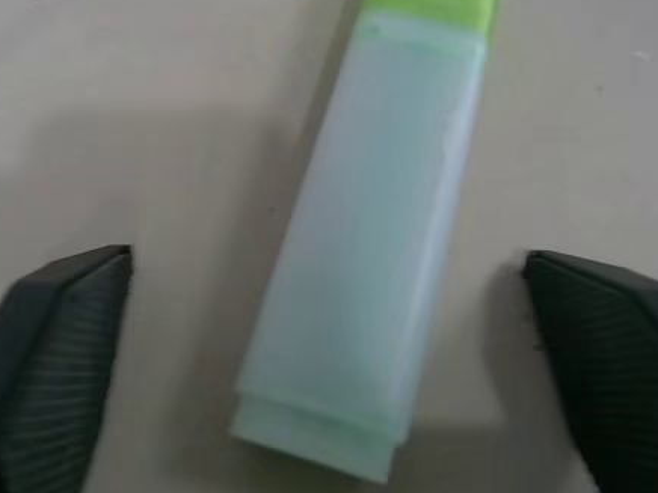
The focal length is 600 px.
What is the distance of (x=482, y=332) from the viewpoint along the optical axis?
0.324 ft

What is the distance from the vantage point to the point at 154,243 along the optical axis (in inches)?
4.03

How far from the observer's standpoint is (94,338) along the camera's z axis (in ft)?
0.263

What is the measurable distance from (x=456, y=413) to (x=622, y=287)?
1.22 inches

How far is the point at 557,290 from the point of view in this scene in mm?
90

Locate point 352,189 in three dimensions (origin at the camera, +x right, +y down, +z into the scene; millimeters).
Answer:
(3, -8, 88)

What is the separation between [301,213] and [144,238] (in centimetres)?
3.2

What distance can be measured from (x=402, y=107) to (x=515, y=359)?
44mm

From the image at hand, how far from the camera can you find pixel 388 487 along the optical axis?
89 millimetres

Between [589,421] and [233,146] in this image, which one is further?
[233,146]

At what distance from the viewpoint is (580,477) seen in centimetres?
9.1

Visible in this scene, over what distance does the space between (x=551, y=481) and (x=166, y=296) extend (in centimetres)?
6.6

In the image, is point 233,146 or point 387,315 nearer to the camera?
point 387,315

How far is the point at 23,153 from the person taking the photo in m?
0.108

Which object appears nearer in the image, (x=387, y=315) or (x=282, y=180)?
(x=387, y=315)

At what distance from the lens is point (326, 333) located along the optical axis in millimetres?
81

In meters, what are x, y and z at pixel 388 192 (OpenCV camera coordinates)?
(0.009, -0.008, 0.088)

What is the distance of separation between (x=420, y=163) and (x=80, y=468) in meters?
0.063

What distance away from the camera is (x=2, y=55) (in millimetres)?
113

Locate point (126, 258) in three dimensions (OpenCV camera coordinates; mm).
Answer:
(-33, 2, 95)

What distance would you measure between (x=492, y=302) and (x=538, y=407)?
18mm
